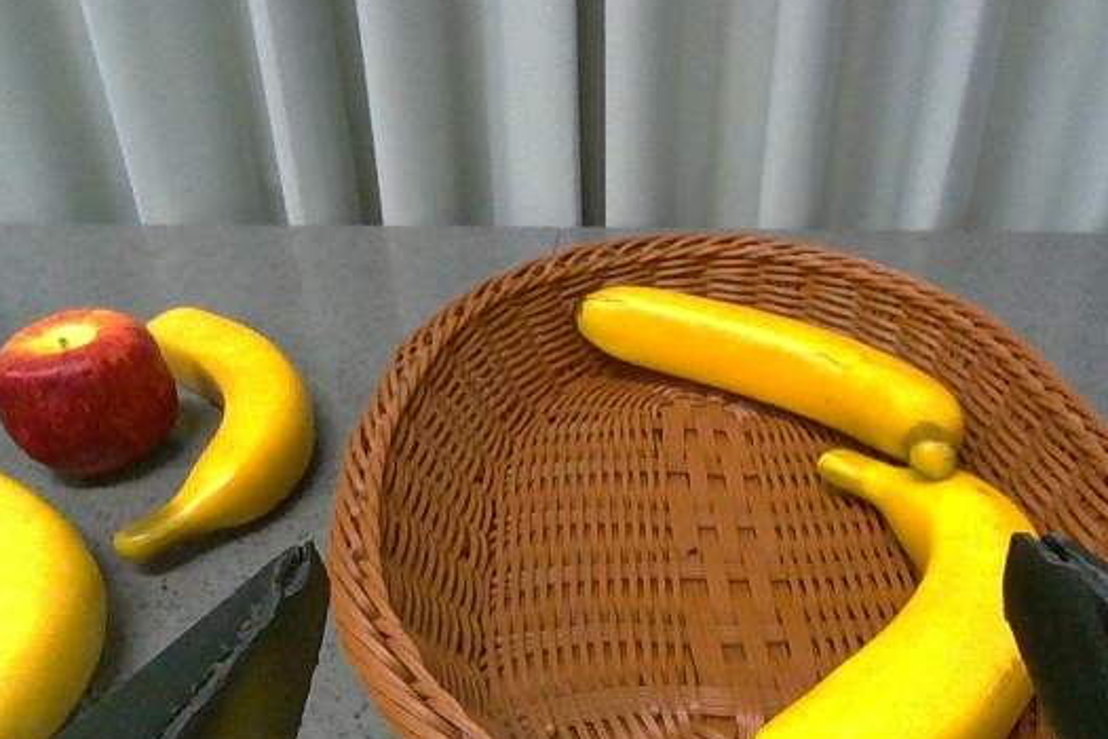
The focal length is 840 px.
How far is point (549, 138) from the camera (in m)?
0.62
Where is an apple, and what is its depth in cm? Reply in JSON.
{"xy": [81, 381], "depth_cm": 34.5}
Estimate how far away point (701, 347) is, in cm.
38.8
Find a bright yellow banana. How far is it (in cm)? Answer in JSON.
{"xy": [260, 450], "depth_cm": 34.5}
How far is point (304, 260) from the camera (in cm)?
59.2
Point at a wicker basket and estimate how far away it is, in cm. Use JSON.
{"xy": [598, 562], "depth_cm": 31.3}
